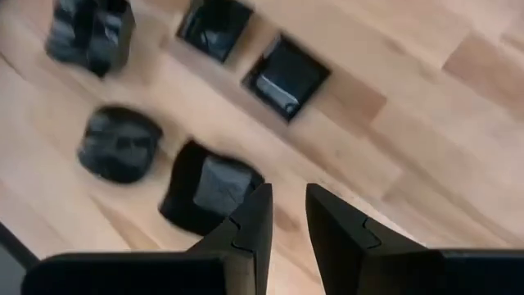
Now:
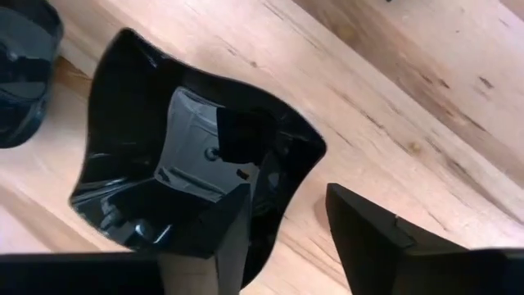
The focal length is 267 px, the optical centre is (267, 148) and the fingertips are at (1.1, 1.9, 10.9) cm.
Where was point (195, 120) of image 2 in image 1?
[213, 178]
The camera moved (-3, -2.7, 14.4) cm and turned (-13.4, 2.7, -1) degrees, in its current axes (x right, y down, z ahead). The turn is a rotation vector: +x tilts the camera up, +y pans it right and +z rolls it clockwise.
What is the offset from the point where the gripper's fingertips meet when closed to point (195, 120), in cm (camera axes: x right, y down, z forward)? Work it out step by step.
Match in image 1: (213, 178)
Lens distortion: small
Corrected for the turn = (213, 178) rotated by (13.4, -2.7, 1) degrees = (200, 114)
Disparity in y = 114 - 120 = -6 px, too small to triangulate
Estimated depth ≈ 12.3 cm
Right of the camera = (x - centre x) × depth / focal length = (195 - 267) × 12.3 / 267 = -3.3 cm
Down from the camera = (y - centre y) × depth / focal length = (120 - 148) × 12.3 / 267 = -1.3 cm
Offset = (right, down, depth) - fingertips = (-3.3, -1.3, 12.3) - (1.1, 1.9, 10.9) = (-4.4, -3.2, 1.4) cm
Would closing now pinch that exact spot? no
